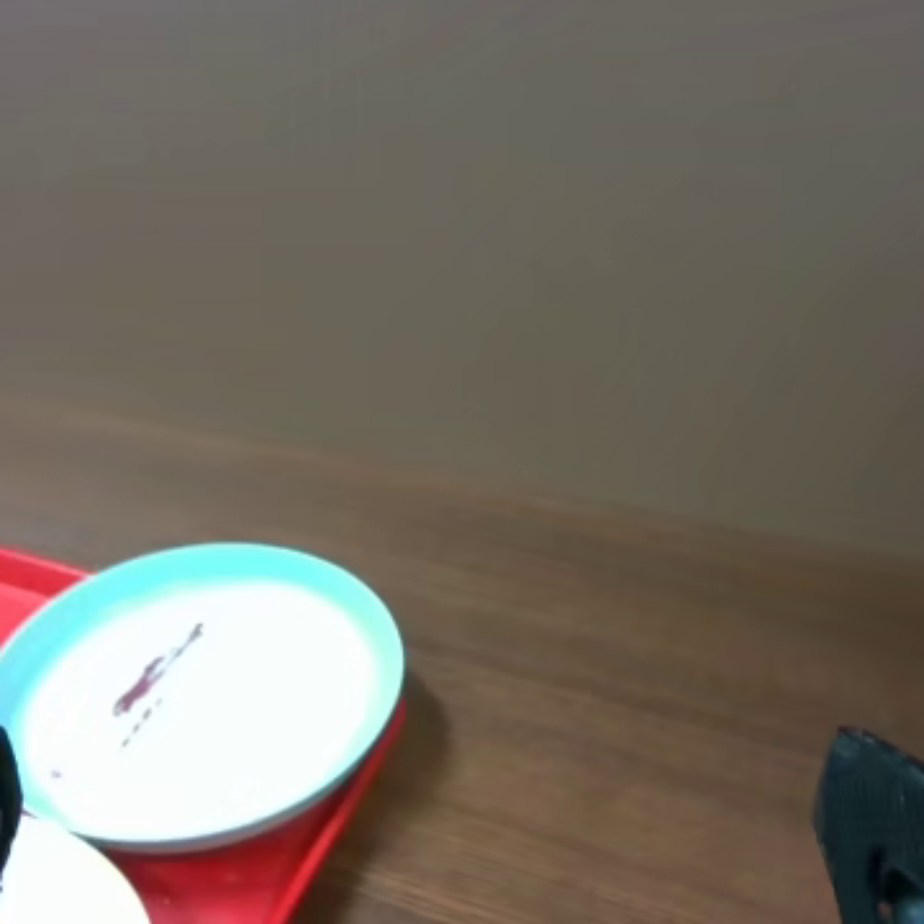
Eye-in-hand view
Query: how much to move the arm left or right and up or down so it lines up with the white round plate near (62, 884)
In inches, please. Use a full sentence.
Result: Pointing the fingers straight at the white round plate near (62, 884) calls for a shift of 5 in to the left and 7 in down.
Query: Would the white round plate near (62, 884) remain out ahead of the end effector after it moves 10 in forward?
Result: no
